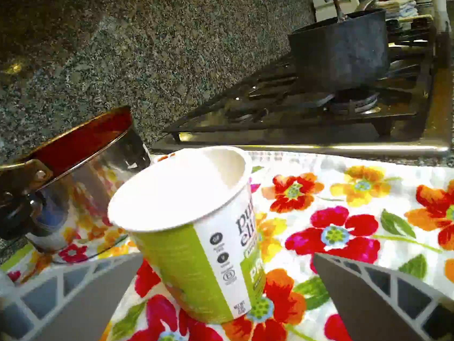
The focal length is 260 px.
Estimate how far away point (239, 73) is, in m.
0.815
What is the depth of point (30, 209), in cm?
21.7
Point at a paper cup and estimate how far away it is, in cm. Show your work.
Position in the image: (182, 195)
Edge pixels: (175, 154), (194, 318)
Apparent size = √((194 - 175)² + (318 - 154)²) = 165 px
True size ≈ 11.2 cm
Depth = focal length × true size / apparent size = 260 × 11.2 / 165 = 17.6 cm
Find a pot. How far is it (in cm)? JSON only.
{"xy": [50, 196], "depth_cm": 23.8}
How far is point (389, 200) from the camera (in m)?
0.203
